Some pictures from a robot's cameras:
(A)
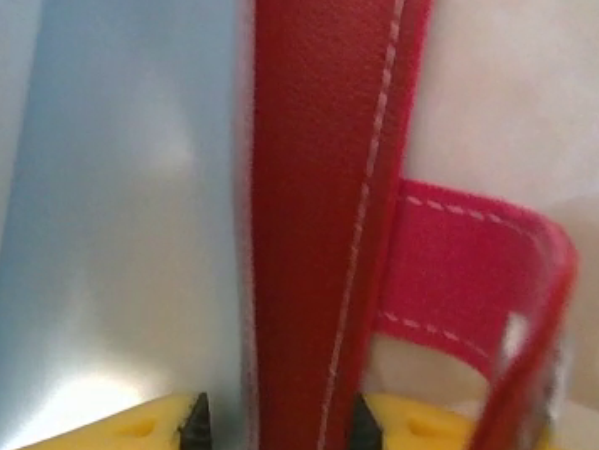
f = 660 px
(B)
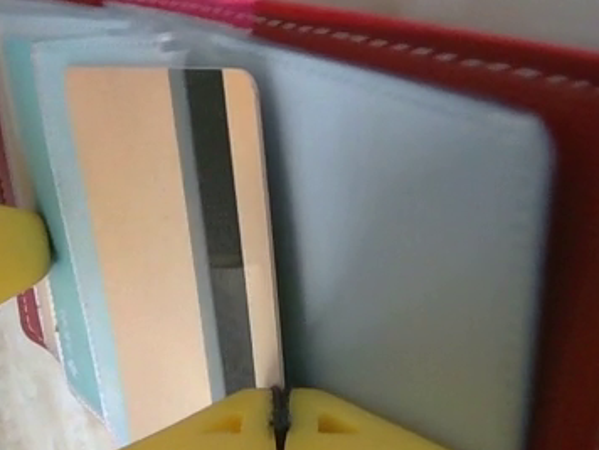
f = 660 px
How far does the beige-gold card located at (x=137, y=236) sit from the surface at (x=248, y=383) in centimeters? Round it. 3
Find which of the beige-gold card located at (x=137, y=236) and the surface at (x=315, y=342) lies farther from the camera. beige-gold card located at (x=137, y=236)
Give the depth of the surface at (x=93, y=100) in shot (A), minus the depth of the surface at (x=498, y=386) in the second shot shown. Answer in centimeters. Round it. 2
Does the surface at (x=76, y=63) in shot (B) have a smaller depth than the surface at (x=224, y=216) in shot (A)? No.
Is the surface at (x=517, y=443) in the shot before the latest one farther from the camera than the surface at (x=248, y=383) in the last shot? No.
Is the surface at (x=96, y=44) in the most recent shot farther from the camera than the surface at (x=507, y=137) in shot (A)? Yes.
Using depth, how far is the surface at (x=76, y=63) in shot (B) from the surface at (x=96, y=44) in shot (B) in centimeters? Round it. 1
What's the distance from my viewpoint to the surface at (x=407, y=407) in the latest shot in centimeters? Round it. 8
